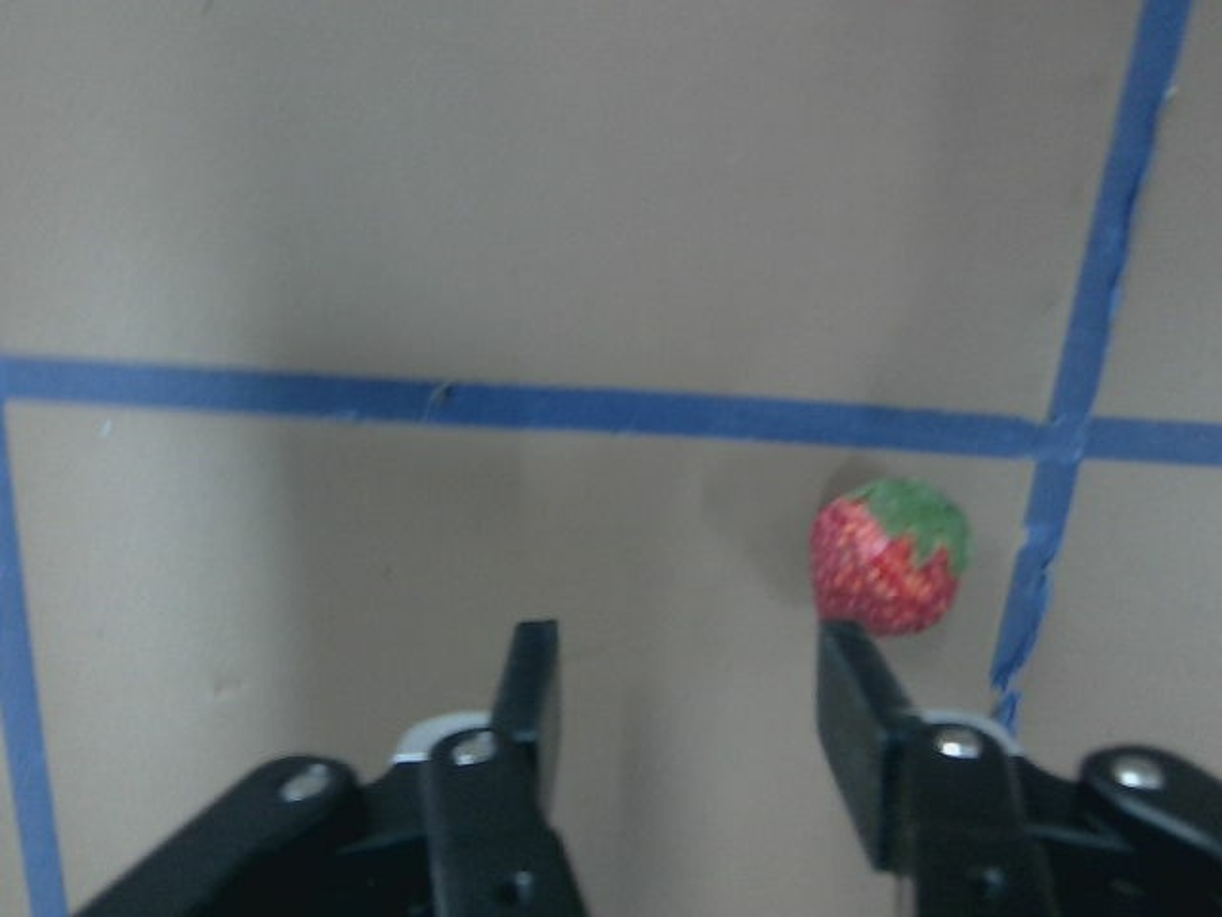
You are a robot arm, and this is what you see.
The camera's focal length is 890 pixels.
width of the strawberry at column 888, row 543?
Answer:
3 centimeters.
